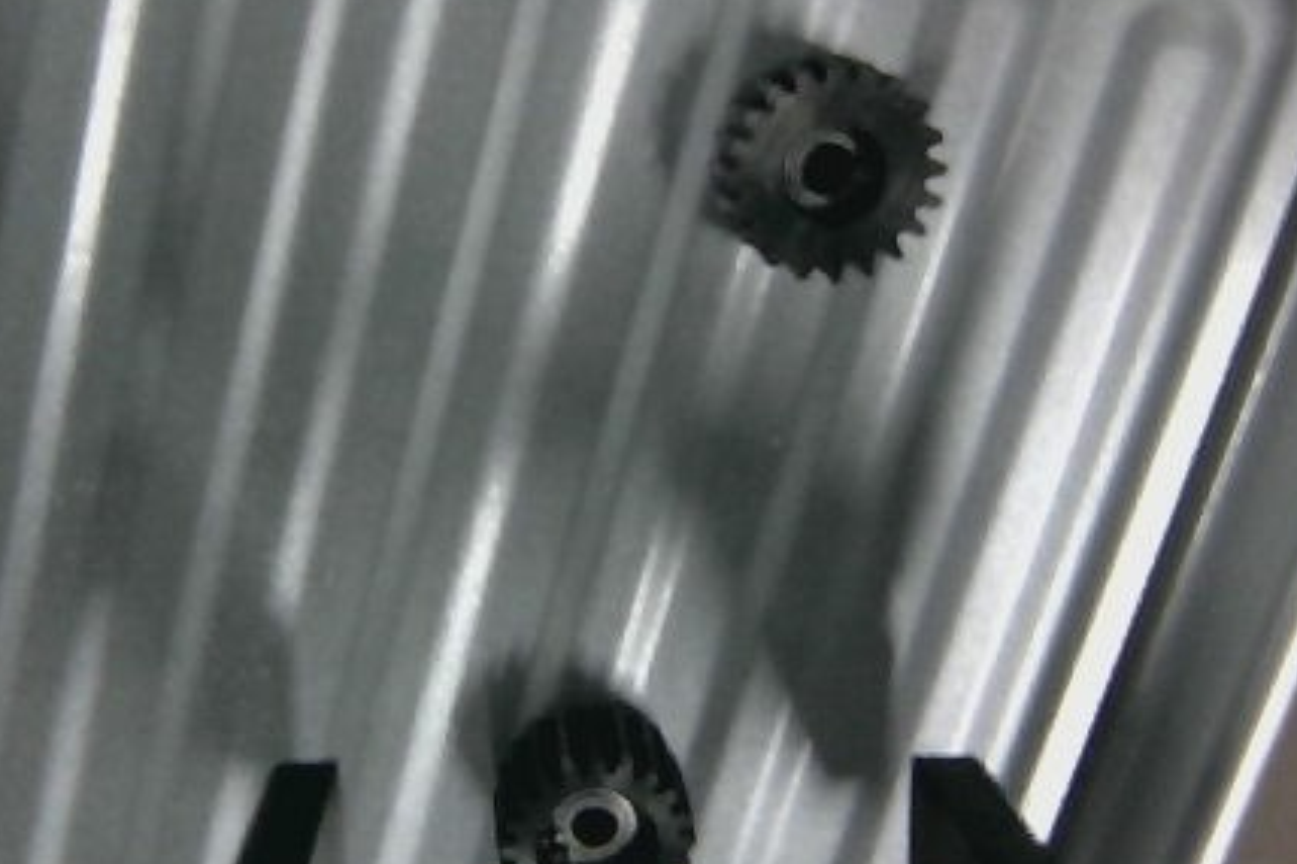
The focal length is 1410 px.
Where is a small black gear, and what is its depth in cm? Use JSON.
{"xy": [589, 804], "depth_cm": 15.5}
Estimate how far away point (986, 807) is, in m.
0.133
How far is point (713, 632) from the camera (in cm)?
15.9
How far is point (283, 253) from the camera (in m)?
0.151
